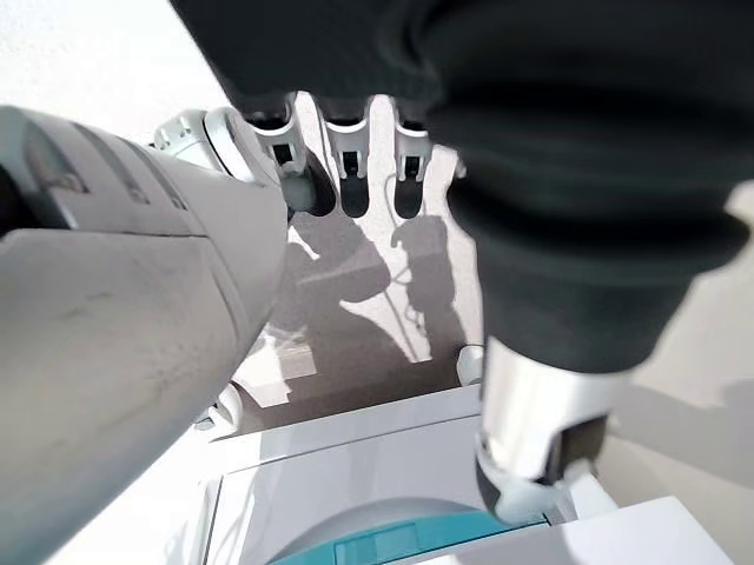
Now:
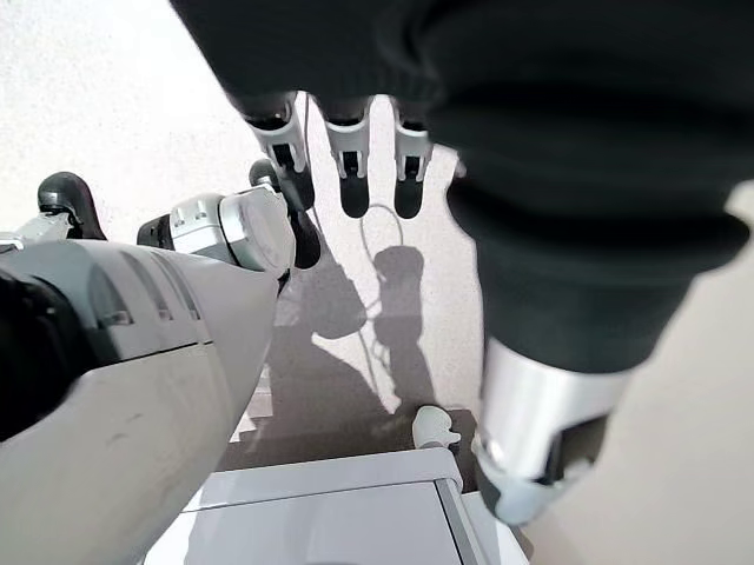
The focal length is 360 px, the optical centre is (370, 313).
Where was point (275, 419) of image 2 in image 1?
[319, 376]
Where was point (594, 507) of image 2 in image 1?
[660, 420]
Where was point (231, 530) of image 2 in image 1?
[294, 477]
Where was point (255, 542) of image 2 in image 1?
[318, 485]
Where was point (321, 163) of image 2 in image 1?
hidden
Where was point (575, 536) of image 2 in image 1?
[641, 452]
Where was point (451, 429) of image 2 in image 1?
hidden
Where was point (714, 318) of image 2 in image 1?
out of view
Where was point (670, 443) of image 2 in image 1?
[746, 335]
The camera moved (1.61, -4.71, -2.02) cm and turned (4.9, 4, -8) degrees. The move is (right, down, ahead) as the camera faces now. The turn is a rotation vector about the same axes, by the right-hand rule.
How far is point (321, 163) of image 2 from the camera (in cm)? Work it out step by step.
Same point in image 1: hidden, so can't triangulate
Depth by eye: about 64.9 cm
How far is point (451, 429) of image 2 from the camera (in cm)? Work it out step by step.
Same point in image 1: hidden, so can't triangulate
Depth by eye: about 84.2 cm
